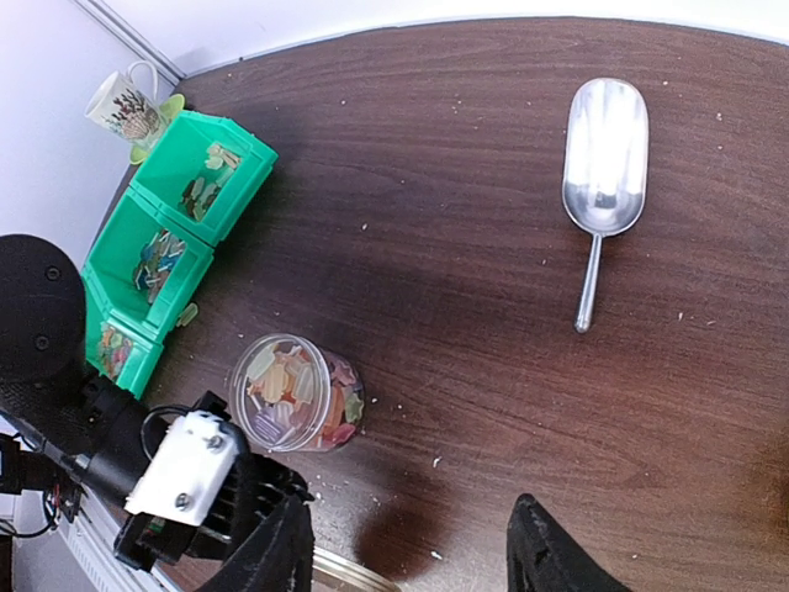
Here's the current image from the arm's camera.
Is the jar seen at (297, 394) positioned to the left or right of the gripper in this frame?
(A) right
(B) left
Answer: B
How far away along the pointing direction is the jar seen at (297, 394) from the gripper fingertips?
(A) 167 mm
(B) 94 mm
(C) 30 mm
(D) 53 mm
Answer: A
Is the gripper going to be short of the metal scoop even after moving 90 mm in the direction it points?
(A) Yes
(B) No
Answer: A
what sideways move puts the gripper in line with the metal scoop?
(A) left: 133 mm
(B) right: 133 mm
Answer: B
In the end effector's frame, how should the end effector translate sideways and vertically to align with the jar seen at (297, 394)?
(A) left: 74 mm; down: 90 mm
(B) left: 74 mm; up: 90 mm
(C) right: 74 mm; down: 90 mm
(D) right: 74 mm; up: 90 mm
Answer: A
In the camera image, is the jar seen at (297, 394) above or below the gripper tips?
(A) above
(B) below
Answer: A
